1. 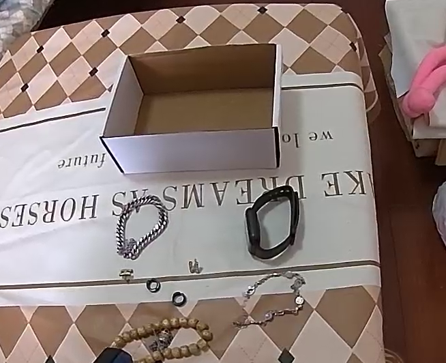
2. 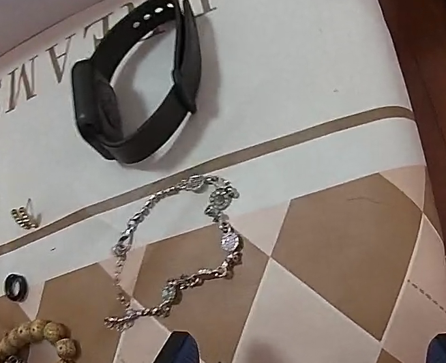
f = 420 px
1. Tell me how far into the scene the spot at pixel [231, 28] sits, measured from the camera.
18.0 cm
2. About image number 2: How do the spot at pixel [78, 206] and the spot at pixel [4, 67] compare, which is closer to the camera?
the spot at pixel [78, 206]
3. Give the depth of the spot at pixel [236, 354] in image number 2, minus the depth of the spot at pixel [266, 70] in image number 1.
-33.1 cm
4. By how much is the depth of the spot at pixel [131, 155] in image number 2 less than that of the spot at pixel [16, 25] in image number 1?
55.2 cm
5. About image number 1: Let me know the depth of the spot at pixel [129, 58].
47.3 cm
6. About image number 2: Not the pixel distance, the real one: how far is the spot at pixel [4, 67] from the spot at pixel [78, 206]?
11.6 cm
